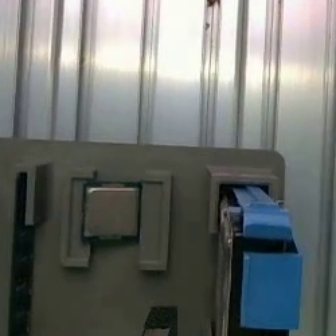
estimated width of the chip at pixel (110, 212) ... 3.3cm.
the chip at pixel (110, 212) vs the blue rail at pixel (268, 276) nearer ... The blue rail.
